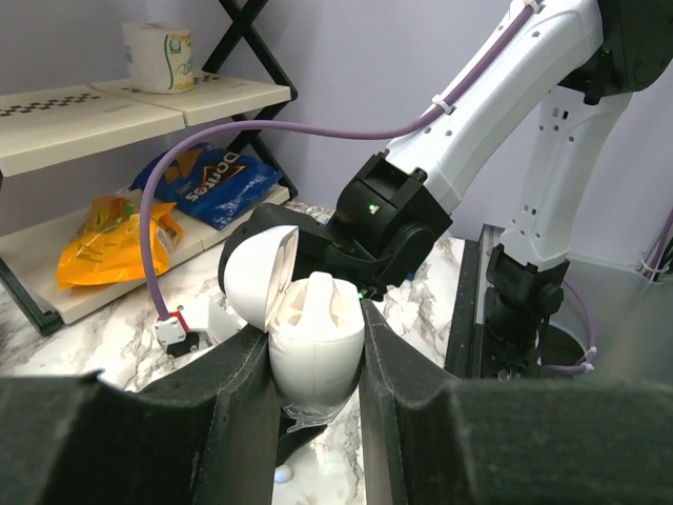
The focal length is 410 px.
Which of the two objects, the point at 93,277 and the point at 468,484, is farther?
the point at 93,277

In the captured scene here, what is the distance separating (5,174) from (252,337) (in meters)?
0.453

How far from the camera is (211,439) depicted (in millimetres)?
63

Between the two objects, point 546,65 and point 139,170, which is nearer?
point 546,65

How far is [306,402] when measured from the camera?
98mm

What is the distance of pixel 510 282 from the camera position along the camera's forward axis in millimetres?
500

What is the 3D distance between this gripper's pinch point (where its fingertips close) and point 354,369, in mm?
53

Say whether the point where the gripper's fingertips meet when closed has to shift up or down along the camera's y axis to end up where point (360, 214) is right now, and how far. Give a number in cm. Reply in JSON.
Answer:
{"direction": "up", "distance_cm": 5.2}

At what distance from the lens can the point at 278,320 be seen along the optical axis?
98 mm

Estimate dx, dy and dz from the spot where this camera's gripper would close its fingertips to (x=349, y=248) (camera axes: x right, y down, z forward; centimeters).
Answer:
(1.4, -2.5, 16.9)

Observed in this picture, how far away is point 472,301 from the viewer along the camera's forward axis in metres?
0.647

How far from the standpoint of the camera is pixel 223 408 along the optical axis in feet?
0.226

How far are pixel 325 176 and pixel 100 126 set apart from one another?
469mm

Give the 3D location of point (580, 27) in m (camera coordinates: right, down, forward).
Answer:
(0.174, -0.166, 0.294)

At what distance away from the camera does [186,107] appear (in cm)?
59.1

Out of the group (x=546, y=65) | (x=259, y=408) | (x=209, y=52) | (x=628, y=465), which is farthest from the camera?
(x=209, y=52)

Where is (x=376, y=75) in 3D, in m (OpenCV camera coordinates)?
(0.069, -0.333, 0.749)

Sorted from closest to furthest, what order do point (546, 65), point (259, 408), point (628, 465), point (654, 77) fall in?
point (628, 465), point (259, 408), point (546, 65), point (654, 77)

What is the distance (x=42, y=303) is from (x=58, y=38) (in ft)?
1.413

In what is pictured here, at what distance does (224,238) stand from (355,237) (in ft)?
1.521

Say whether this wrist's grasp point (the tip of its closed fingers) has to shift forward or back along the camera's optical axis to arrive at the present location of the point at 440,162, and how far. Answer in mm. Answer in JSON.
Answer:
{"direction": "forward", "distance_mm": 152}

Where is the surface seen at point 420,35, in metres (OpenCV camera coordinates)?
(0.137, -0.377, 0.693)

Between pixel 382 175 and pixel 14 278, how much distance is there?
487 mm

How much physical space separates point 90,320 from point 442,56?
682 mm

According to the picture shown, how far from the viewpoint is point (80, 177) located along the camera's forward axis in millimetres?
740

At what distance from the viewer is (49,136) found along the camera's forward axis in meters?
0.465

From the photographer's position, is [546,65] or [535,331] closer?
[546,65]
